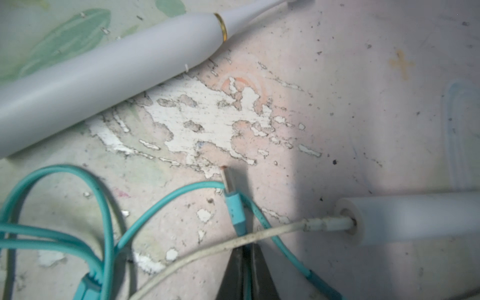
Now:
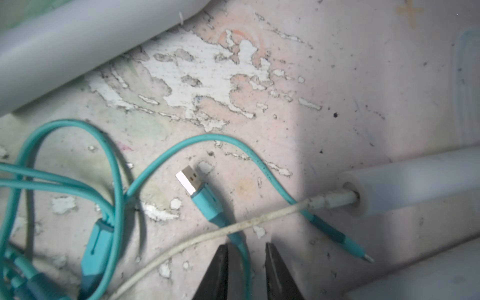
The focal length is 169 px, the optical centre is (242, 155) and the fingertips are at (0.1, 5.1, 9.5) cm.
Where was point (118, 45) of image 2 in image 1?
[122, 94]
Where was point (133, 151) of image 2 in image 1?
[130, 198]
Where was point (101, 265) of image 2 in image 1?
out of view
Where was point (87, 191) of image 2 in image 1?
[76, 246]
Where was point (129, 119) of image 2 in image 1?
[128, 164]
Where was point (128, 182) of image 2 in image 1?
[120, 232]
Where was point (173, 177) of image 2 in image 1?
[170, 226]
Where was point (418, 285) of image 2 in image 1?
out of view
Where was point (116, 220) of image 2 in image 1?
[105, 275]
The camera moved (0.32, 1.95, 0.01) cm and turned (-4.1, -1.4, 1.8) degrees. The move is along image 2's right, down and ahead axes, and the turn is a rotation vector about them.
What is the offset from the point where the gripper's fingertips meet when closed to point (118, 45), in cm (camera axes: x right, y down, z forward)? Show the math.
Match in image 1: (122, 94)
Lens distortion: small, but non-square pixels can throw off triangulation
Estimated depth ≈ 9.3 cm
Right of the camera ≈ -6.9 cm
Down from the camera ≈ -5.6 cm
Offset = (right, down, depth) − fingertips = (-6.9, -5.6, 9.3) − (0.1, 5.1, 9.5) = (-7.0, -10.7, -0.2) cm
Between the fingers? no
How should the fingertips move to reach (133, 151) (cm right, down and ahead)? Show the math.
Match in image 1: (130, 198)
Lens distortion: small
Without the rotation = (130, 198) rotated by (4.1, 1.4, -1.8) degrees = (139, 188)
Parallax in y = 188 − 151 = 37 px
Pixels from centre = 188 − 155 = 33 px
Depth = (focal length × move down − pixels from centre × move ahead) / parallax = (169 × 1.95 − 33 × 0.01) / 37 = (329.55 − 0.33) / 37 = 329.22 / 37 = 8.9 cm
Right of the camera = (x − centre x) × depth / focal length = (133 − 242) × 8.9 / 169 = -5.7 cm
Down from the camera = (y − centre y) × depth / focal length = (151 − 155) × 8.9 / 169 = -0.2 cm
Offset = (right, down, depth) − fingertips = (-5.7, -0.2, 8.9) − (0.1, 5.1, 9.5) = (-5.8, -5.3, -0.6) cm
Between the fingers? no
